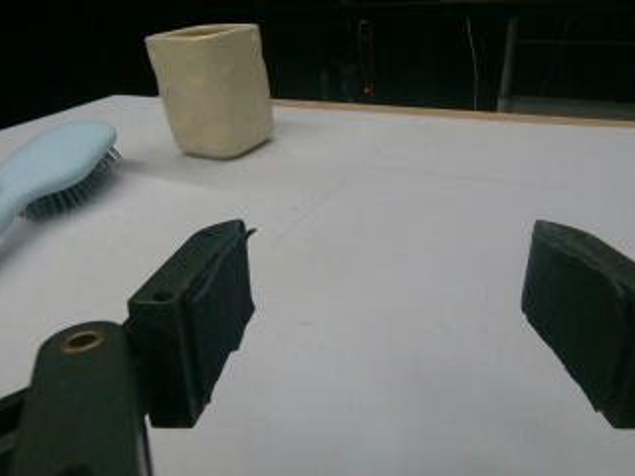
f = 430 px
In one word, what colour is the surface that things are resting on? White
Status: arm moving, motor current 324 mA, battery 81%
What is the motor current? 324 mA
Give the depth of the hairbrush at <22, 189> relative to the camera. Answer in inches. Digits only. 12.3
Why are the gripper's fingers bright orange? They aren't orange; they're black.
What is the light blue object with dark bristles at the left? A hairbrush
